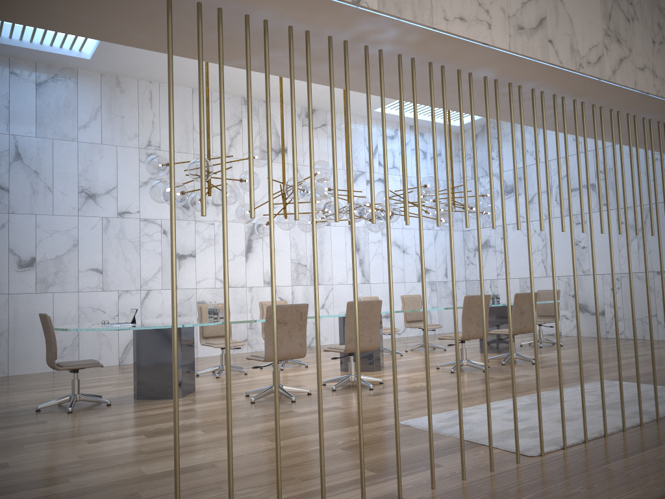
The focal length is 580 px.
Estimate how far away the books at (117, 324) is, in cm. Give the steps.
Edges: (107, 325), (130, 324)
Actual size: about 23.6 cm
Size in pixels = sqrt((130 - 107)^2 + (325 - 324)^2) = 23 px
Depth = focal length * actual size / size in pixels = 580 * 23.6 / 23 = 595.1 cm
